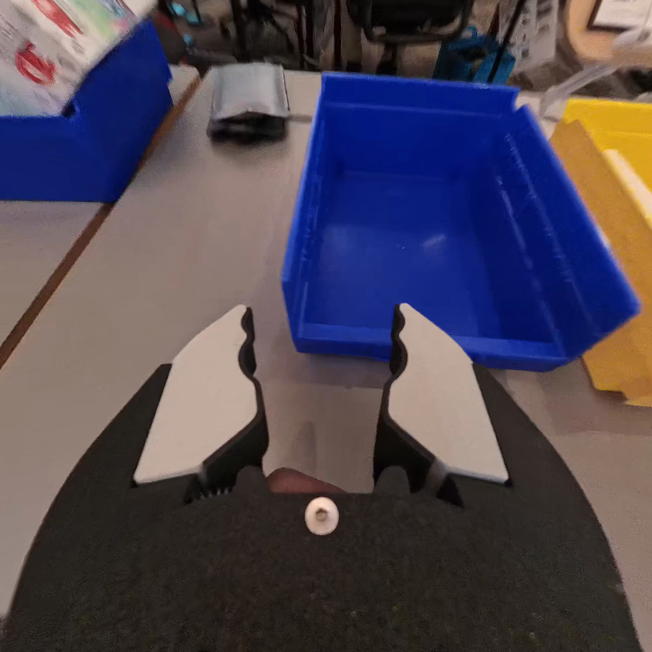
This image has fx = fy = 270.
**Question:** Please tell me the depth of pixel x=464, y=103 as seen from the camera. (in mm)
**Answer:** I'd estimate 303 mm.

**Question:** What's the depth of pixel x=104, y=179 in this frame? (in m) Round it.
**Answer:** That's 0.33 m.

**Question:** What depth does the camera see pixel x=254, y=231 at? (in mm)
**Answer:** It's about 321 mm away.

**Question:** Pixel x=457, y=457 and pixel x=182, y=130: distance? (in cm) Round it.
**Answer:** Roughly 54 cm in a straight line.

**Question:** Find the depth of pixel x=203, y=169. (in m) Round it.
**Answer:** Somewhere near 0.37 m.

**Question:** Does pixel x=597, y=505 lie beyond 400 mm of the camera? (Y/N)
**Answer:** N

